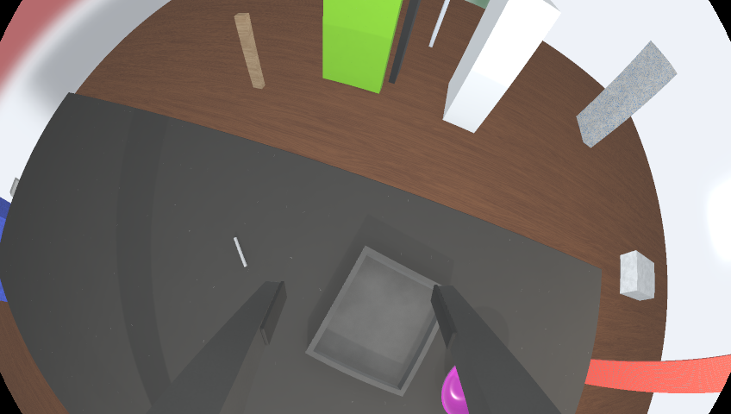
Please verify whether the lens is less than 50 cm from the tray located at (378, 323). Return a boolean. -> true
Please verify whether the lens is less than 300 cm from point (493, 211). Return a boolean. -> true
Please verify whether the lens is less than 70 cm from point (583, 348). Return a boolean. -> true
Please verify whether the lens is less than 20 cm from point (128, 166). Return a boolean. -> false
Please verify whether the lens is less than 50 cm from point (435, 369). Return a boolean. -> true
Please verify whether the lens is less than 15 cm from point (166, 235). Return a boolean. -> false
